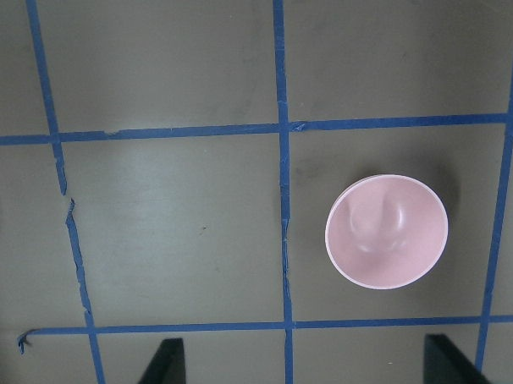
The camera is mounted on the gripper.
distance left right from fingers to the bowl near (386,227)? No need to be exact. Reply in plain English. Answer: The left/right gap between the gripper fingers and the bowl near (386,227) measures 0.11 m to the right.
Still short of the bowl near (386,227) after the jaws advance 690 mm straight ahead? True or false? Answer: false
